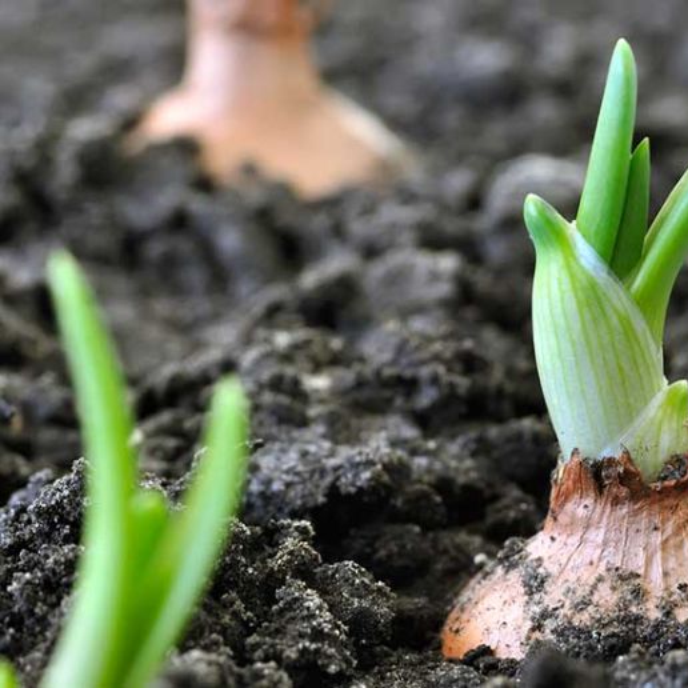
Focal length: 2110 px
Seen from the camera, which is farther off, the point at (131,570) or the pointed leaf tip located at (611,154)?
The pointed leaf tip located at (611,154)
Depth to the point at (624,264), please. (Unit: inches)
11.2 inches
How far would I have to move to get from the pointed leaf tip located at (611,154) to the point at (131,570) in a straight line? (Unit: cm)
8.8 centimeters
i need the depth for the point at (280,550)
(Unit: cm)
28.9 centimeters
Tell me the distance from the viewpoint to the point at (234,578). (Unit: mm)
279 millimeters
